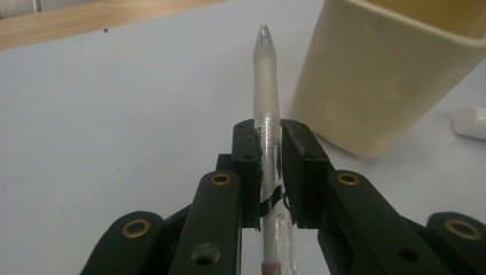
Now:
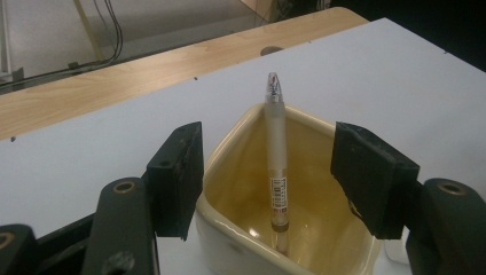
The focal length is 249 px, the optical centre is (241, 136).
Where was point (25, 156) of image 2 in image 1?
[119, 43]
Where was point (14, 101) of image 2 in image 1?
[94, 10]
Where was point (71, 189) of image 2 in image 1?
[163, 68]
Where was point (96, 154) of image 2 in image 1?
[180, 45]
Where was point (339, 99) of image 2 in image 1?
hidden
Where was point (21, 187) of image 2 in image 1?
[121, 64]
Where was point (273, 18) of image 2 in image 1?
out of view
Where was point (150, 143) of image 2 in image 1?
[226, 40]
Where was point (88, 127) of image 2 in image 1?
[169, 26]
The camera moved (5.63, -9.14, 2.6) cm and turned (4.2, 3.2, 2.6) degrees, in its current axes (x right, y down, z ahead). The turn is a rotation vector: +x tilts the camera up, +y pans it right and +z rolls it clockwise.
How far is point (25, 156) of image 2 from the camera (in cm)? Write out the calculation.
Same point in image 1: (119, 43)
Lens distortion: small
Without the rotation = (119, 43) rotated by (-4.2, -3.2, -2.6) degrees = (101, 67)
Shift in y = 67 - 156 = -89 px
Pixels from centre = 67 - 136 = -69 px
Depth = (focal length · move down - pixels from centre · move ahead) / shift = (249 · (-9.14) - (-69) · 2.6) / (-89) = (-2275.86 - (-179.4)) / (-89) = -2096.46 / (-89) = 23.6 cm
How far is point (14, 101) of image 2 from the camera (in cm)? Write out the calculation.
Same point in image 1: (94, 10)
Lens distortion: small
Without the rotation = (94, 10) rotated by (-4.2, -3.2, -2.6) degrees = (75, 35)
Shift in y = 35 - 101 = -66 px
Pixels from centre = 35 - 136 = -101 px
Depth = (focal length · move down - pixels from centre · move ahead) / shift = (249 · (-9.14) - (-101) · 2.6) / (-66) = (-2275.86 - (-262.6)) / (-66) = -2013.26 / (-66) = 30.5 cm
